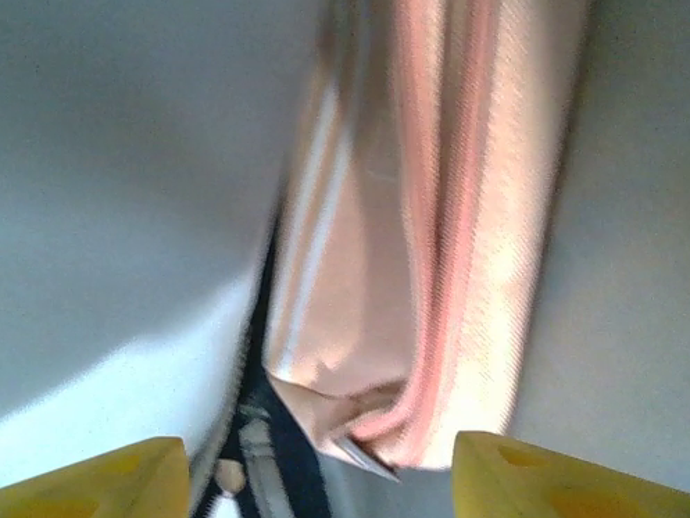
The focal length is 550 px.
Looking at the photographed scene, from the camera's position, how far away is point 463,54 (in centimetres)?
13.3

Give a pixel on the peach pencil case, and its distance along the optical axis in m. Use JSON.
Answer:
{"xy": [432, 242], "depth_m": 0.149}

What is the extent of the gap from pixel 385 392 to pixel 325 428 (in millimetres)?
30

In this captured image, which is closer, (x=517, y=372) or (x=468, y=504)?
(x=468, y=504)

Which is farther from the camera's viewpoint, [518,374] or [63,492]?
[518,374]

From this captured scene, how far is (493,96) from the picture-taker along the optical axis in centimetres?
13.3

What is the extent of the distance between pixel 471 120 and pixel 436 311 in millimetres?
51

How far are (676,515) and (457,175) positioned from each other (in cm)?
9.1

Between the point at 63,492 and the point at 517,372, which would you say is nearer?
the point at 63,492

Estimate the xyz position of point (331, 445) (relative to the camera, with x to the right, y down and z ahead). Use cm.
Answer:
(-0.5, 6.6, 19.3)

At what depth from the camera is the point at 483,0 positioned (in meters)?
0.127

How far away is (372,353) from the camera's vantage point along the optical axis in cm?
18.4

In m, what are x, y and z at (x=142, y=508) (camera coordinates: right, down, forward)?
(-0.026, 0.033, 0.069)

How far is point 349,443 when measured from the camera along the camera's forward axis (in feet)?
0.612

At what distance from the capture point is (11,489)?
0.225 feet

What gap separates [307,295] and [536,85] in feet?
0.338

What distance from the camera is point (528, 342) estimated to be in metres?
0.157

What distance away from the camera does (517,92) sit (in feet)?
0.438
